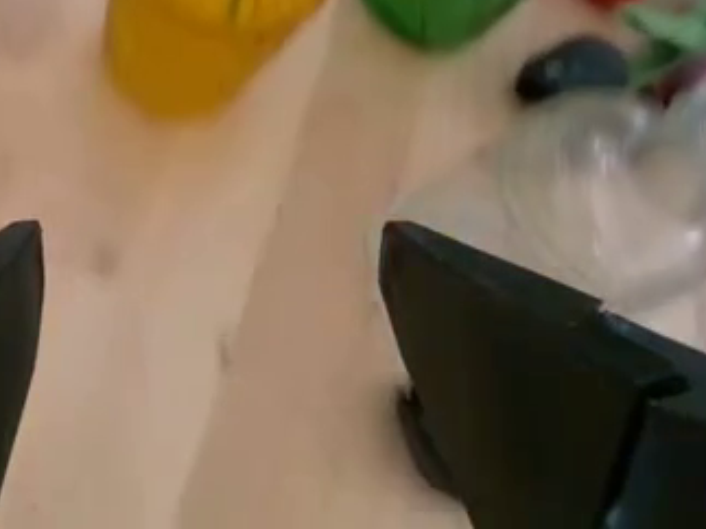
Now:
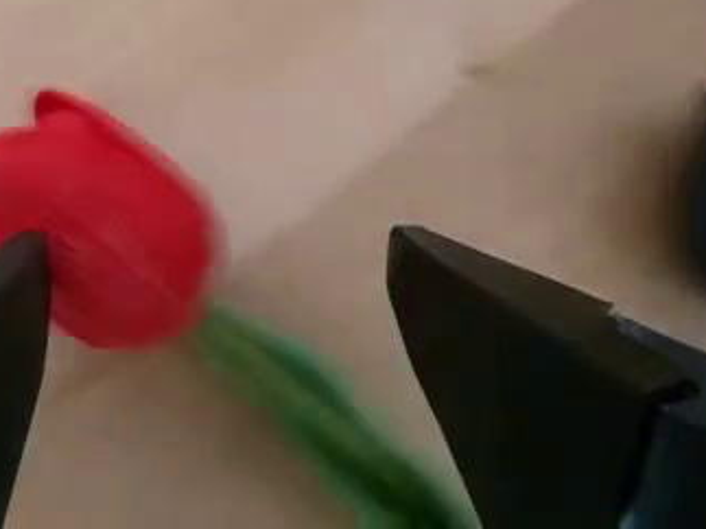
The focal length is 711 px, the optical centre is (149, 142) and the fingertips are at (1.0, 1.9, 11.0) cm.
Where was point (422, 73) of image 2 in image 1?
[199, 384]
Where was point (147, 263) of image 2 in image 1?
out of view
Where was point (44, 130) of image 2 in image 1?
out of view
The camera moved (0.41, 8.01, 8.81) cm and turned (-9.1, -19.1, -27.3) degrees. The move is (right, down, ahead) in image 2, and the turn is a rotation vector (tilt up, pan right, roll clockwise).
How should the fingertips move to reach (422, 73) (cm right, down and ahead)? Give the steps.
Match in image 1: (199, 384)
Lens distortion: small
Corrected for the turn = (199, 384) rotated by (9.1, 19.1, 27.3) degrees = (339, 328)
Disparity in y = 328 - 73 = 255 px
Pixels from centre = 328 - 142 = 186 px
Depth = (focal length * move down - pixels from centre * move ahead) / disparity = (711 * 8.01 - 186 * 8.81) / 255 = (5695.11 - 1638.66) / 255 = 4056.45 / 255 = 15.9 cm
Right of the camera = (x - centre x) * depth / focal length = (422 - 149) * 15.9 / 711 = 6.1 cm
Down from the camera = (y - centre y) * depth / focal length = (73 - 142) * 15.9 / 711 = -1.5 cm
Offset = (right, down, depth) - fingertips = (6.1, -1.5, 15.9) - (1.0, 1.9, 11.0) = (5.1, -3.4, 4.9) cm
If I closed now, would that point be between the fingertips? no
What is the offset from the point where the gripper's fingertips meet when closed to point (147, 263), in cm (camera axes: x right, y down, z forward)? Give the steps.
Match in image 1: out of view, so can't triangulate
Depth by eye: about 11.6 cm
Right of the camera = (x - centre x) * depth / focal length = (147 - 149) * 11.6 / 711 = 0.0 cm
Down from the camera = (y - centre y) * depth / focal length = (263 - 142) * 11.6 / 711 = 2.0 cm
Offset = (right, down, depth) - fingertips = (0.0, 2.0, 11.6) - (1.0, 1.9, 11.0) = (-1.0, 0.1, 0.6) cm
If I closed now, would that point be between the fingertips? maybe
